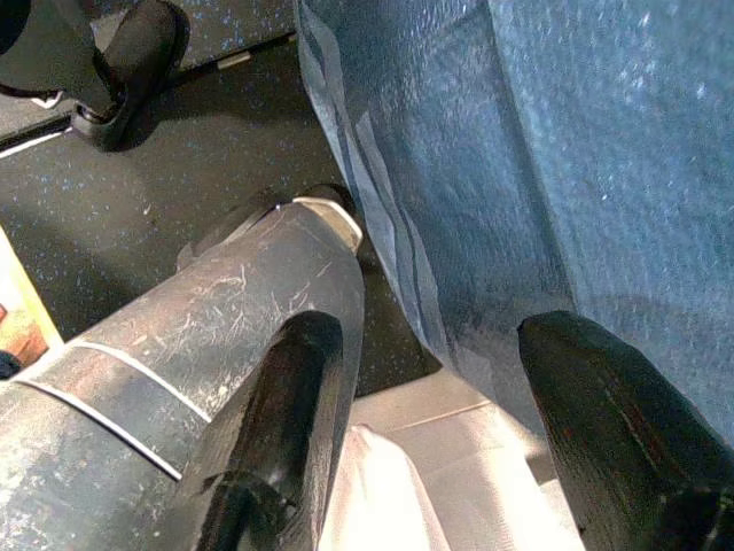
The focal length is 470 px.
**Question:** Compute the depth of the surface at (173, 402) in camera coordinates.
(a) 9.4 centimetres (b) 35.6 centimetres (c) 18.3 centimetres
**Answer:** (a) 9.4 centimetres

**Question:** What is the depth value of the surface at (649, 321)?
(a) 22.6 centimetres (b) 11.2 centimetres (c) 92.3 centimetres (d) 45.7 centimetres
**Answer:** (b) 11.2 centimetres

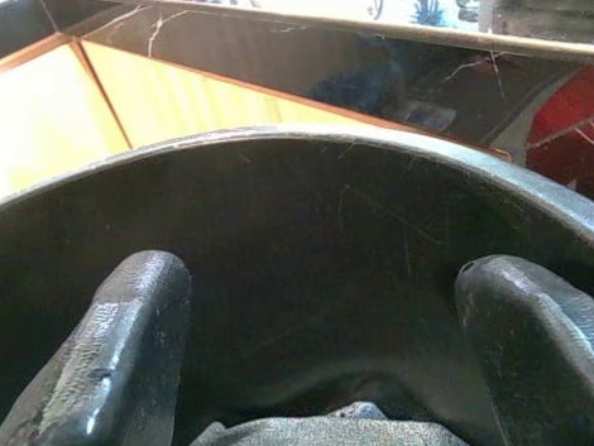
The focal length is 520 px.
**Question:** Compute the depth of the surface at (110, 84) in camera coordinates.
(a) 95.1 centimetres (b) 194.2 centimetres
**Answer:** (a) 95.1 centimetres

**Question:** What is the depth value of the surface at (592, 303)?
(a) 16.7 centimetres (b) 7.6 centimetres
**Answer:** (b) 7.6 centimetres

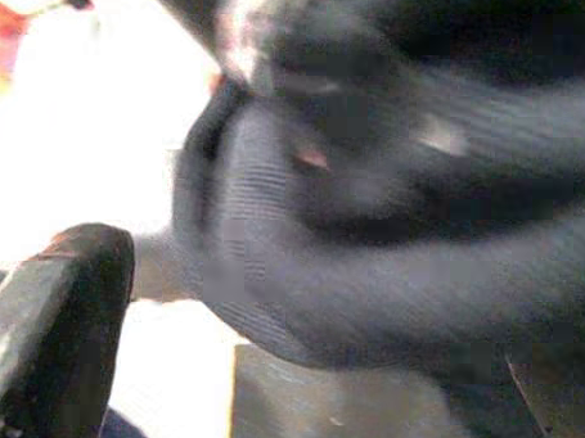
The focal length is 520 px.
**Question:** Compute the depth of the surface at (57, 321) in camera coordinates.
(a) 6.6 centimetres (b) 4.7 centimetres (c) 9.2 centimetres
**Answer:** (a) 6.6 centimetres

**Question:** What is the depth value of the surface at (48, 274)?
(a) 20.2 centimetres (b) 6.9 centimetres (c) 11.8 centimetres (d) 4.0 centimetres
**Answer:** (b) 6.9 centimetres

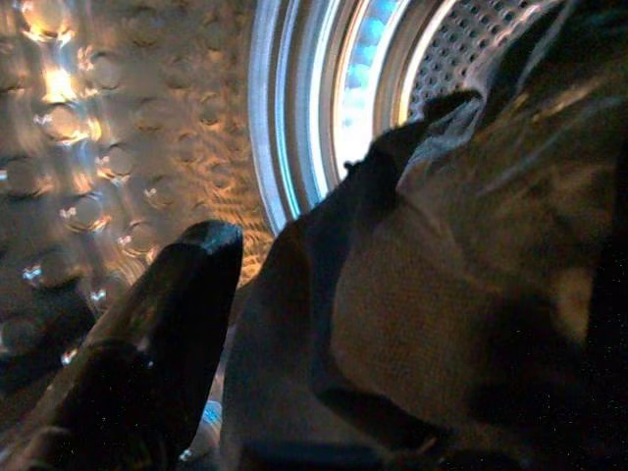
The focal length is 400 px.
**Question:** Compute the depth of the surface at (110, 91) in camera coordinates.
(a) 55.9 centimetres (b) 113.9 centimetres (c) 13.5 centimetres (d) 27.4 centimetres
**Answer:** (d) 27.4 centimetres

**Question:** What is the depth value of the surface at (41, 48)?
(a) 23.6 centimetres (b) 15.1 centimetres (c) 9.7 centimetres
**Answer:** (a) 23.6 centimetres

